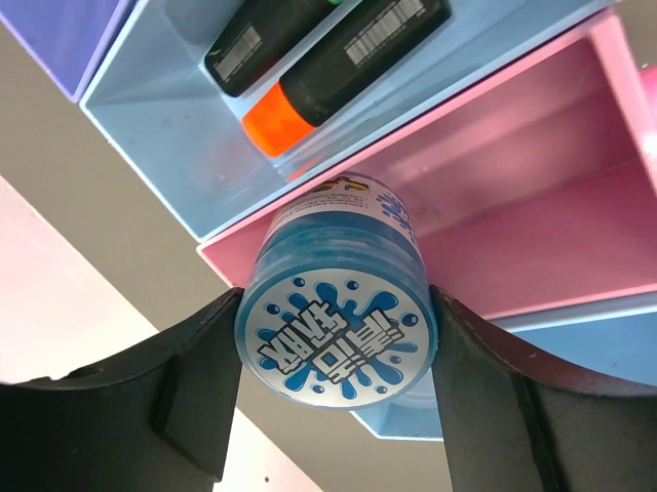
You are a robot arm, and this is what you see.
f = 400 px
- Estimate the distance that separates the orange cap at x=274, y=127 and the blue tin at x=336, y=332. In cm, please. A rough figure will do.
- 11 cm
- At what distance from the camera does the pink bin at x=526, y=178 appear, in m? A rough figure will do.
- 0.17 m
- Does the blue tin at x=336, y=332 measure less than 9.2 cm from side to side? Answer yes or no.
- Yes
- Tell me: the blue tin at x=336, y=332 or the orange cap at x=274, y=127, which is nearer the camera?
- The blue tin
